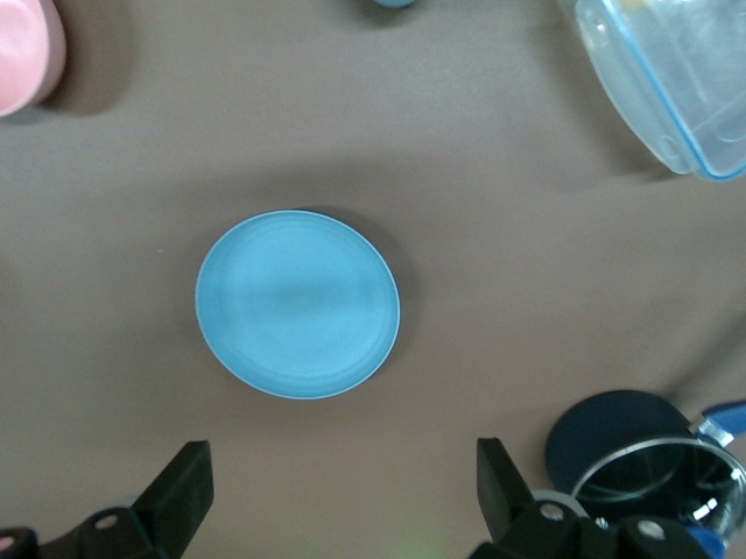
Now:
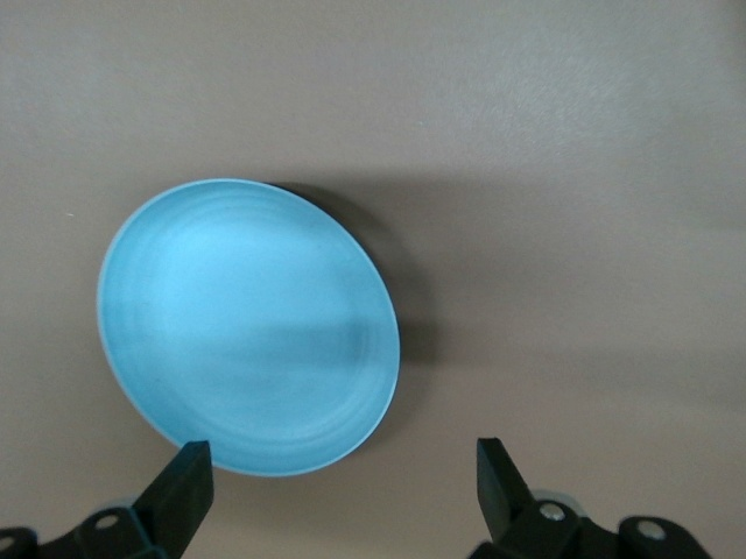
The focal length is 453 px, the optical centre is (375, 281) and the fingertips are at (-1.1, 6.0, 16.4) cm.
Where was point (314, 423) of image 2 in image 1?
[348, 356]
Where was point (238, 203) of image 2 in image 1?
[278, 224]
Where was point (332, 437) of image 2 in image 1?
[362, 364]
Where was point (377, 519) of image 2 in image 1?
[398, 414]
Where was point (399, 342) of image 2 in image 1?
[397, 291]
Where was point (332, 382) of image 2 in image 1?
[357, 326]
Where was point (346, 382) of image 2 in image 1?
[366, 325]
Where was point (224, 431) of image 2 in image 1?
[287, 375]
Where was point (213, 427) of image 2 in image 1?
[280, 374]
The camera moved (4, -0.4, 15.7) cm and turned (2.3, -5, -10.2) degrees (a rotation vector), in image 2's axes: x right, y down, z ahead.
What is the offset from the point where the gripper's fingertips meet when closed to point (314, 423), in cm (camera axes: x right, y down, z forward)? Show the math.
Same point in image 1: (348, 356)
Lens distortion: small
Corrected for the turn = (348, 356) rotated by (-2.3, 5, 10.2) degrees = (373, 372)
Disparity in x = 373 - 314 = 59 px
Pixels from centre = 373 - 375 = -2 px
Depth = (focal length × move right - pixels from centre × move ahead) / disparity = (453 × 4 - (-2) × 15.7) / 59 = (1812 - (-31.4)) / 59 = 1843.4 / 59 = 31.2 cm
Right of the camera = (x - centre x) × depth / focal length = (314 - 375) × 31.2 / 453 = -4.2 cm
Down from the camera = (y - centre y) × depth / focal length = (423 - 281) × 31.2 / 453 = 9.8 cm
Offset = (right, down, depth) - fingertips = (-4.2, 9.8, 31.2) - (-1.1, 6.0, 16.4) = (-3.1, 3.8, 14.8) cm
Is that point where the fingertips would close? no
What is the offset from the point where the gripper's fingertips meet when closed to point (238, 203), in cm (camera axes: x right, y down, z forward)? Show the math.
Same point in image 1: (278, 224)
Lens distortion: small
Corrected for the turn = (278, 224) rotated by (-2.3, 5, 10.2) degrees = (329, 230)
Disparity in x = 329 - 238 = 91 px
Pixels from centre = 329 - 375 = -46 px
Depth = (focal length × move right - pixels from centre × move ahead) / disparity = (453 × 4 - (-46) × 15.7) / 91 = (1812 - (-722.2)) / 91 = 2534.2 / 91 = 27.8 cm
Right of the camera = (x - centre x) × depth / focal length = (238 - 375) × 27.8 / 453 = -8.4 cm
Down from the camera = (y - centre y) × depth / focal length = (203 - 281) × 27.8 / 453 = -4.8 cm
Offset = (right, down, depth) - fingertips = (-8.4, -4.8, 27.8) - (-1.1, 6.0, 16.4) = (-7.3, -10.8, 11.4) cm
Is that point where the fingertips would close? no
